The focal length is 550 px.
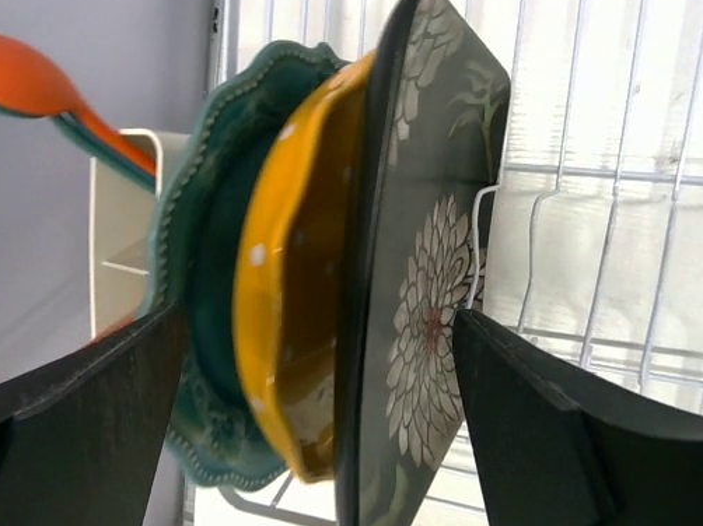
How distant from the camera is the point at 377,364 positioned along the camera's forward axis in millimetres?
157

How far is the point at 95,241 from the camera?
0.254 m

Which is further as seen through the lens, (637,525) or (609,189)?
(609,189)

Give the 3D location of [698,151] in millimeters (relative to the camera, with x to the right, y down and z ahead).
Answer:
(192, -62, 304)

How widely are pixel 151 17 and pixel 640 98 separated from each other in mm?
302

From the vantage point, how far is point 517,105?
325 mm

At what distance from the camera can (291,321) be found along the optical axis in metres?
0.178

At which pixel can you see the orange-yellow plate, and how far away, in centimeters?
[289, 304], 17.6 centimeters

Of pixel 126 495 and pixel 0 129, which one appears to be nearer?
pixel 126 495

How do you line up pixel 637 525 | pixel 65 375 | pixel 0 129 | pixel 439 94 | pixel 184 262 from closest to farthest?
pixel 637 525 → pixel 65 375 → pixel 439 94 → pixel 184 262 → pixel 0 129

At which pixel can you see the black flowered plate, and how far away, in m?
(436,290), 0.202 m

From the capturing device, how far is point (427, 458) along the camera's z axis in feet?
0.690

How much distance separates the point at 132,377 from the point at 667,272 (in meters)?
0.307

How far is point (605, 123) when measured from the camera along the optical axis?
31.4 centimetres

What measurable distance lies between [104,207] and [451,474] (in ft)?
0.913

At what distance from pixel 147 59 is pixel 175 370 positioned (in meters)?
0.274

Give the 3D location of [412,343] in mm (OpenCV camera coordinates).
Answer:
(20, 27, 182)

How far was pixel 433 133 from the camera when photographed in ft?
0.565

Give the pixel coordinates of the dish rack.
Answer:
(625,190)

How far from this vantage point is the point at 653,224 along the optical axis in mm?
316
